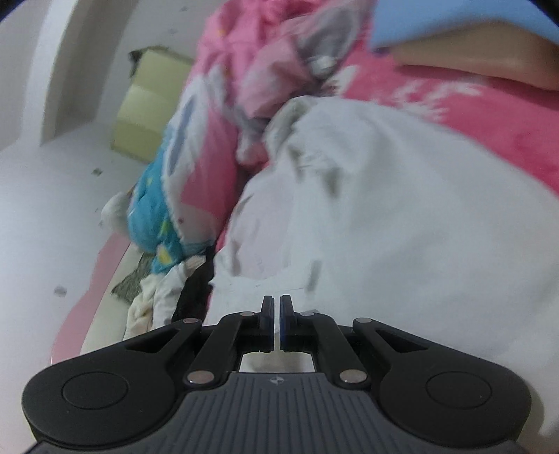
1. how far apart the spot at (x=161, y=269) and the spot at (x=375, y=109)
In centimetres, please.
It's about 88.0 cm.
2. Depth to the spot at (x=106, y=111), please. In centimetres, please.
Estimated at 211.2 cm.
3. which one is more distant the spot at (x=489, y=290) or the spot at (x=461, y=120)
Farther: the spot at (x=461, y=120)
